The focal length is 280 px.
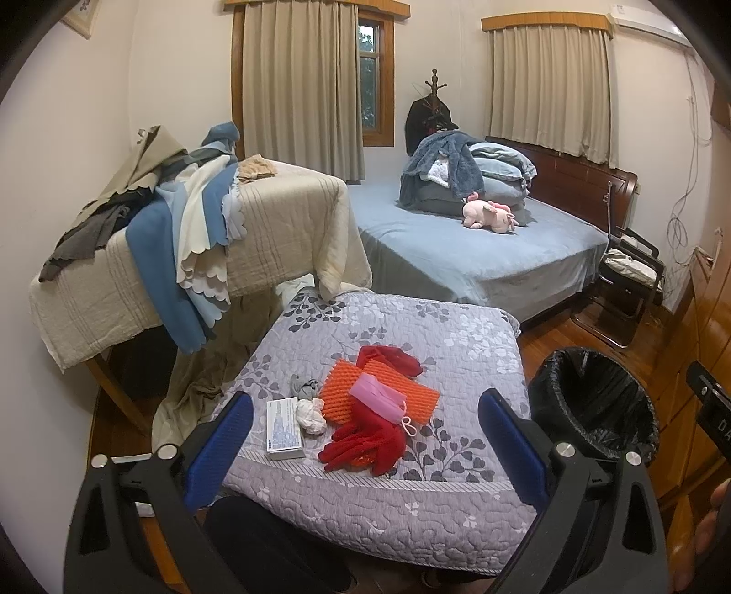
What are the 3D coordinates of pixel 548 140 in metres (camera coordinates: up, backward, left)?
(1.618, -1.853, -1.723)

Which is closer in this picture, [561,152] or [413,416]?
[413,416]

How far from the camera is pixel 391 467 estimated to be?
0.358 meters

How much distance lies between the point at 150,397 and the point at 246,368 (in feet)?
3.010

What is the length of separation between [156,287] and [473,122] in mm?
3431

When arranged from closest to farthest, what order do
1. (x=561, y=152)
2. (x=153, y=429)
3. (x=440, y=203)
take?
(x=153, y=429) → (x=440, y=203) → (x=561, y=152)

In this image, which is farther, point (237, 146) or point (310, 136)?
point (310, 136)

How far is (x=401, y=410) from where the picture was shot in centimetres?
38.1

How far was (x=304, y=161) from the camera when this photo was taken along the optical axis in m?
2.326

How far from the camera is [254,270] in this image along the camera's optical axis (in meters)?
0.696

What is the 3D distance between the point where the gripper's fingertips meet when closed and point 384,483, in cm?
31.5

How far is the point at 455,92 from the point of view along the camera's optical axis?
2387 mm

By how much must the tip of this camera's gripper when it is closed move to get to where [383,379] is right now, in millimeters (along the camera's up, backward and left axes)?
(-71, -301, -29)

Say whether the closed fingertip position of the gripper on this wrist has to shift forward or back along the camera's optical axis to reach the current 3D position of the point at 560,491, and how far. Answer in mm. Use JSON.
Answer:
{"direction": "back", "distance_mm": 81}

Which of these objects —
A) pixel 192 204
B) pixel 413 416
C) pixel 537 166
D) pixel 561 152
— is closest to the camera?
pixel 413 416

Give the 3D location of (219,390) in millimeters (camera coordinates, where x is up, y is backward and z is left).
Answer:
(-336, -1044, 618)

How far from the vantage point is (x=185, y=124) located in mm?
1650

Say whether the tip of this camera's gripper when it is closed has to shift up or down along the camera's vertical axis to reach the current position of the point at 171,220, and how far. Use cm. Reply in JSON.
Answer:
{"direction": "up", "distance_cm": 24.3}

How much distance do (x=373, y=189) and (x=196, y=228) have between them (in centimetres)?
184.9

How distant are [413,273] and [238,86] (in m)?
2.314

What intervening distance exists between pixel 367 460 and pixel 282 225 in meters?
0.568

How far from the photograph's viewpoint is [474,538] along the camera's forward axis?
271 mm

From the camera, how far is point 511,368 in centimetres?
52.6

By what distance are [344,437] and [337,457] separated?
40mm

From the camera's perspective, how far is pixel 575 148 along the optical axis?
163.4 cm

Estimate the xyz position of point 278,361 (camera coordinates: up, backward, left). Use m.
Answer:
(-0.105, -0.559, 0.181)

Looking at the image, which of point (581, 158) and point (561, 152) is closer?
point (581, 158)
